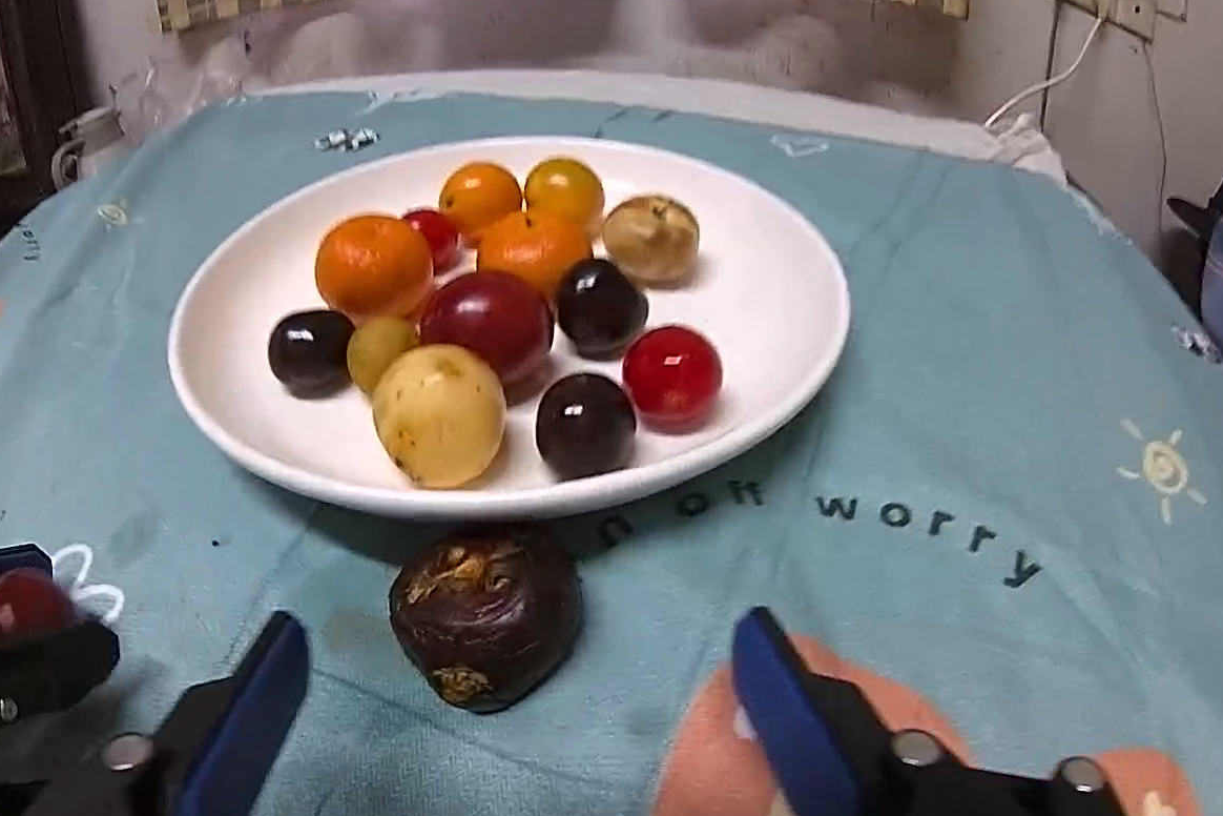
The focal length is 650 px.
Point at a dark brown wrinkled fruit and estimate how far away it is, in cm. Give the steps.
Location: (488, 614)
Opposite edges: (416, 667), (569, 552)
Apparent size = sqrt((569 - 416)^2 + (667 - 552)^2) = 191 px
True size: about 4.4 cm
Depth = focal length * true size / apparent size = 650 * 4.4 / 191 = 15.0 cm
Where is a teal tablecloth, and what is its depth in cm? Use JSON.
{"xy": [1006, 498], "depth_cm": 16.0}
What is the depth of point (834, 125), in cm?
42.2
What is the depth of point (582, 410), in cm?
16.8
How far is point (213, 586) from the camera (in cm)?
17.1
